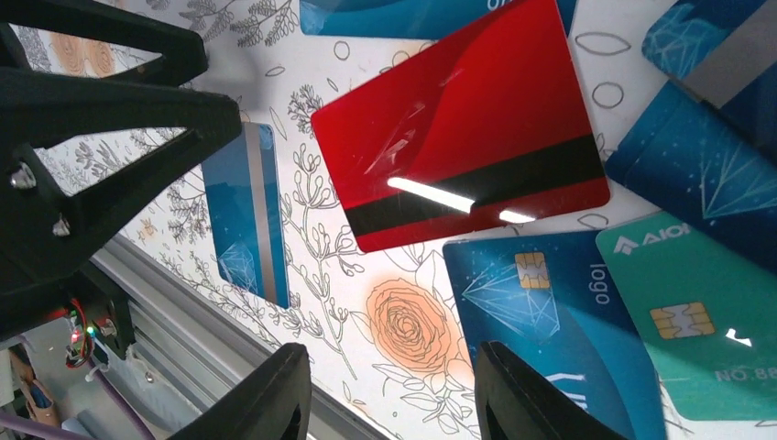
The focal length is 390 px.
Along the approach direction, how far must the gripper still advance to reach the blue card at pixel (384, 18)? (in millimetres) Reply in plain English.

The along-axis distance from the fingertips to the blue card at pixel (384, 18) works out to 57 mm.

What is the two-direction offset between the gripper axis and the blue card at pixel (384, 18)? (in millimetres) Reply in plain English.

The in-plane displacement from the gripper axis to the blue card at pixel (384, 18) amounts to 5 mm to the left and 76 mm up.

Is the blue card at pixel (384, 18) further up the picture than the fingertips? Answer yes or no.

Yes.

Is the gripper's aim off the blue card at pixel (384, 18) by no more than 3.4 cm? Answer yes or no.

No

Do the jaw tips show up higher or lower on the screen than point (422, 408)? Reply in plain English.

In the photo, the jaw tips appear higher than point (422, 408).

